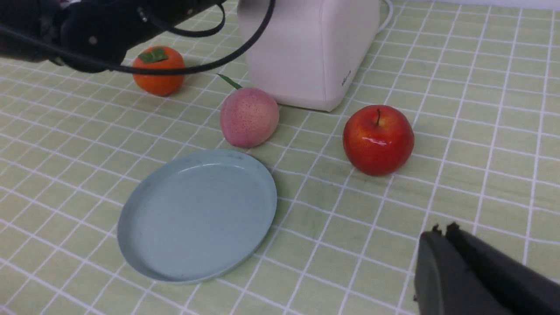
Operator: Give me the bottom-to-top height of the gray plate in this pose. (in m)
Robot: around 0.015 metres
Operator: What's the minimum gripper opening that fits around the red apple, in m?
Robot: around 0.078 metres
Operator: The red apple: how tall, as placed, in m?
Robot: around 0.075 metres
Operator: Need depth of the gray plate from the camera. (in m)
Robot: around 0.476 metres
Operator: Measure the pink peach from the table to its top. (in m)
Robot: around 0.076 metres
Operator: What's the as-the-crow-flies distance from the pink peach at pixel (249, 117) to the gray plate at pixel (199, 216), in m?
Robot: around 0.136 metres
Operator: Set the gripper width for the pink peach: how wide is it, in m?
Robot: around 0.074 metres
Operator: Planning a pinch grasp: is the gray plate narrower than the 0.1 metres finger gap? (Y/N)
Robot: N
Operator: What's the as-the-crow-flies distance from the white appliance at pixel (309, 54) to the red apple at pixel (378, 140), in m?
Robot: around 0.137 metres
